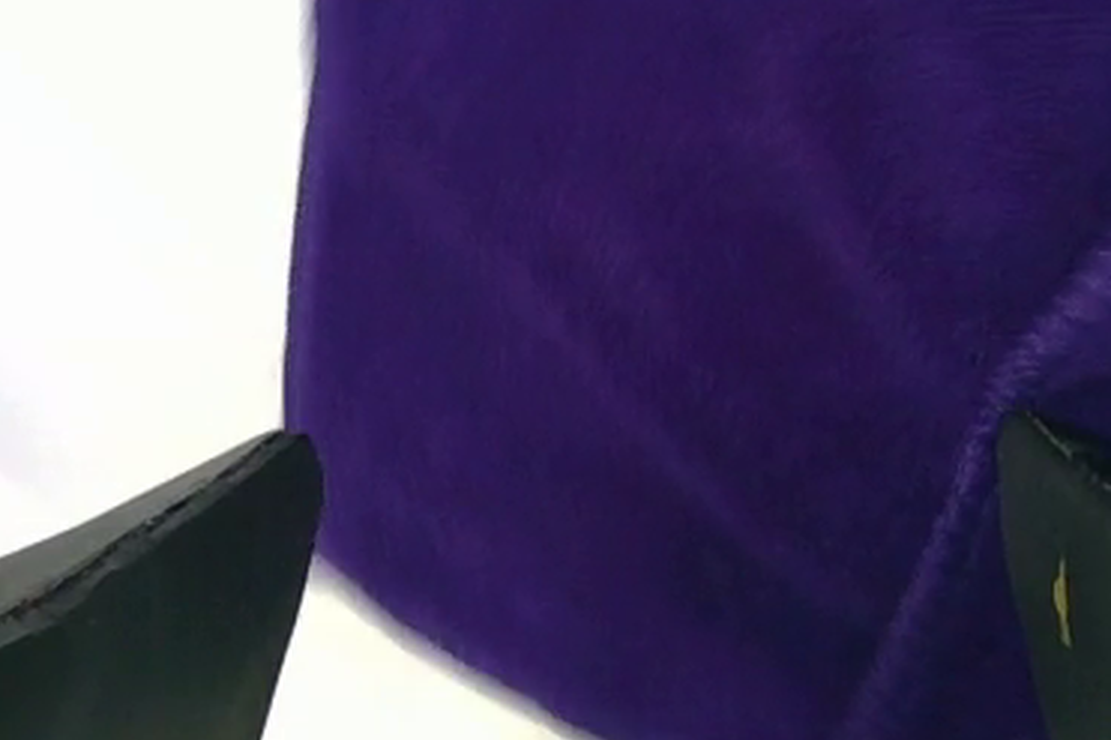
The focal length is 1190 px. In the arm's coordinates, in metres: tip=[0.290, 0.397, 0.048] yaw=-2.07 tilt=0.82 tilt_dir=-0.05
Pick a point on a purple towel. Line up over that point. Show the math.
Purple towel: at (753, 82)
Where the gripper would land: (702, 425)
Gap right in the image ≈ 0.008 m
Gap up in the image ≈ 0.045 m
Image right, in the arm's axes = (cos(yaw), sin(yaw)) = (cos(-2.07), sin(-2.07)) = (-0.479, -0.878)
Image up, in the arm's axes = (-sin(yaw), cos(yaw)) = (0.878, -0.479)
Move = gap right · image right + gap up · image up = 0.008 · (-0.479, -0.878) + 0.045 · (0.878, -0.479) = (0.036, -0.029) m
Target = tip + move = (0.290, 0.397) + (0.036, -0.029) = (0.326, 0.368) m
Length of the move = √(0.036² + (-0.029)²) = 0.046 m
Lined up before the move (within 0.02 m)? 0.046 ≥ 0.02, so no
